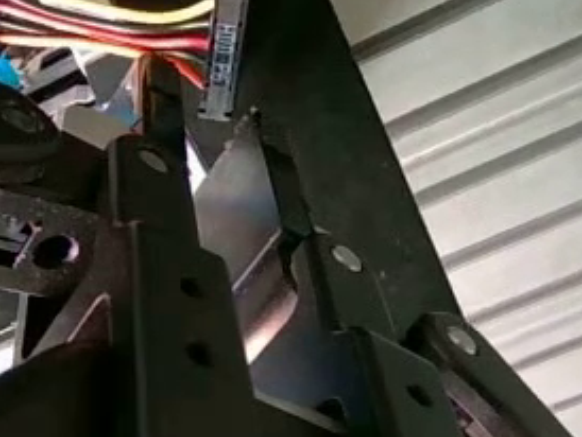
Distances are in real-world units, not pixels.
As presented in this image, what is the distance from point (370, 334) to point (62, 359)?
4.0 cm

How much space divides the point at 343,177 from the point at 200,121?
3.3 centimetres

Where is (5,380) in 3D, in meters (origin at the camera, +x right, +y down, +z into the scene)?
(-0.027, 0.015, 0.077)

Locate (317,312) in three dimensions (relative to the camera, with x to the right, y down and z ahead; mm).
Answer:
(3, 12, 112)

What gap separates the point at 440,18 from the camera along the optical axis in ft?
1.16

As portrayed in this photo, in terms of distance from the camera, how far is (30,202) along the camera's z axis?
0.11 meters

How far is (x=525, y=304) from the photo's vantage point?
17.31 inches

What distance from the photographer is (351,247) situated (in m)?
0.19

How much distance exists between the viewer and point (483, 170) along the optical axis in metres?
0.39

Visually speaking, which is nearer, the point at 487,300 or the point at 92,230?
the point at 92,230

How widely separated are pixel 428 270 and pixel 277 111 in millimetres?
53

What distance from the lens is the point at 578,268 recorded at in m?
0.43

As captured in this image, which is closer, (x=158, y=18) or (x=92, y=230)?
(x=92, y=230)

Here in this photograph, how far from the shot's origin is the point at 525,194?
0.41m

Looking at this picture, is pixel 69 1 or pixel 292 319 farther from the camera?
pixel 69 1

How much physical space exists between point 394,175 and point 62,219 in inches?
3.38

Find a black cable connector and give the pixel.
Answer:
[224, 49]

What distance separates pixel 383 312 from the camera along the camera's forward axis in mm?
116
